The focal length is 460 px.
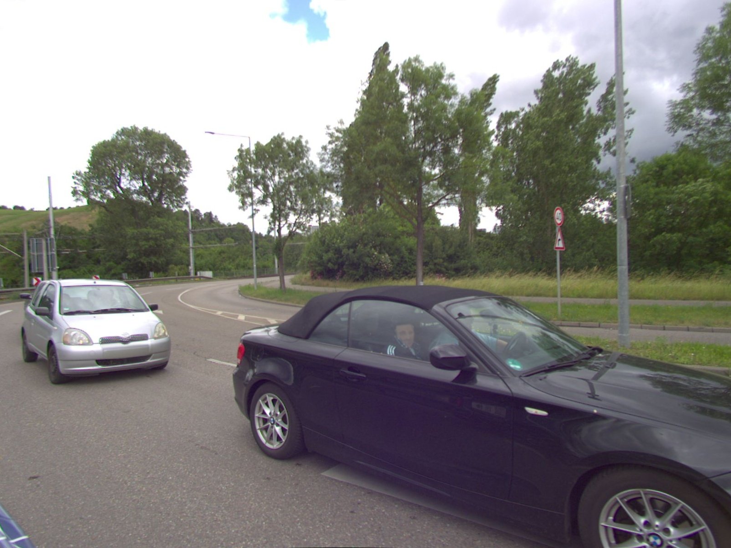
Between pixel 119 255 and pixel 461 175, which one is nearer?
pixel 461 175

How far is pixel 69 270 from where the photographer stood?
7285cm

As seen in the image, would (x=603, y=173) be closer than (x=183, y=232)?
Yes

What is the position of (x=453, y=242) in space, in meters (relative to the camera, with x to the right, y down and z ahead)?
(6.49, -2.23, 34.05)

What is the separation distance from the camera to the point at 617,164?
8264mm

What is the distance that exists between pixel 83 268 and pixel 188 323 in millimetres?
69681

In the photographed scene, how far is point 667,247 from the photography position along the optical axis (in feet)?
112

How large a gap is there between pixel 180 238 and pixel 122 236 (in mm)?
9170

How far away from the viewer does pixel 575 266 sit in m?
38.9

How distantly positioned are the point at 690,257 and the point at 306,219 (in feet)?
97.8

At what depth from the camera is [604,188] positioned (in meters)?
37.7

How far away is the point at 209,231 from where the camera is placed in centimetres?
6276

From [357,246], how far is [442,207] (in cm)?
1125

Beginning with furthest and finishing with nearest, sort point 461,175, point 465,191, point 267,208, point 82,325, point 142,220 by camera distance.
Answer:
1. point 142,220
2. point 267,208
3. point 465,191
4. point 461,175
5. point 82,325

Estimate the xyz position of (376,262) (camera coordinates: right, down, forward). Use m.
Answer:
(0.78, -0.83, 33.26)

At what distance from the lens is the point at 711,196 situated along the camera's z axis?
3357 cm

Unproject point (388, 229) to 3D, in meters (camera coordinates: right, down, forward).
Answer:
(1.65, -3.18, 33.88)

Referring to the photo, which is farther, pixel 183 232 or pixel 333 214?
pixel 183 232

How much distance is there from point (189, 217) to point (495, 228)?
1699 inches

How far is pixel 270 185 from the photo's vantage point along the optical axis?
25860 millimetres

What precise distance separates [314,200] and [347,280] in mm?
10289

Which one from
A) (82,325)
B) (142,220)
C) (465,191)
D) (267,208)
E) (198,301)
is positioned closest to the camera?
(82,325)

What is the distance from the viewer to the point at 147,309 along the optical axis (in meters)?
7.85
